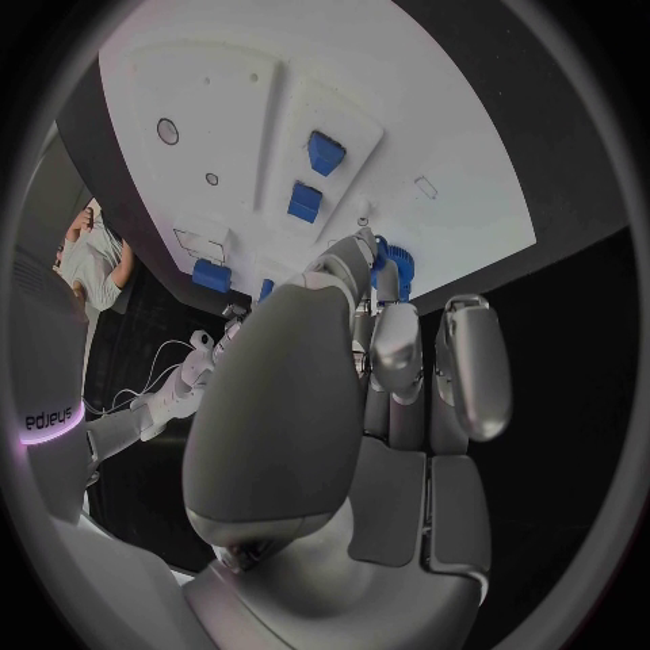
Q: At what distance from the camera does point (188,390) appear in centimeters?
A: 37
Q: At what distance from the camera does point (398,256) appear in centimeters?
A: 16
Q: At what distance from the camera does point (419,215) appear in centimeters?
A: 13
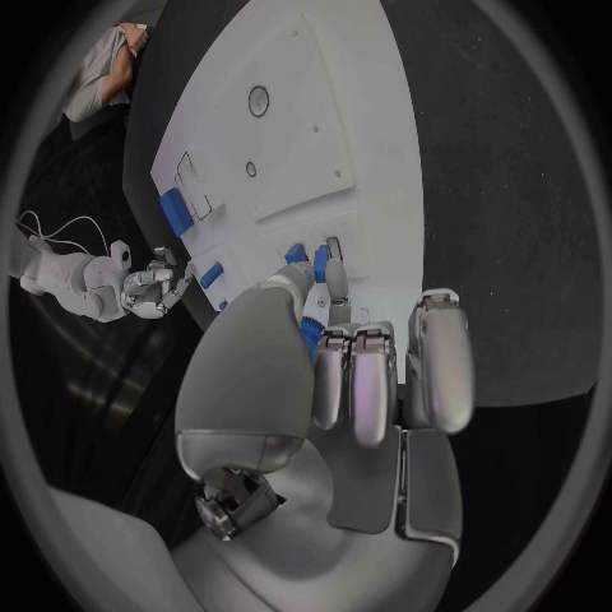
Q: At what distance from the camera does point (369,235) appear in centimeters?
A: 14
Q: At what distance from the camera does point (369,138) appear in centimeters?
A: 9
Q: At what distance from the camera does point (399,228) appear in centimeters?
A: 12
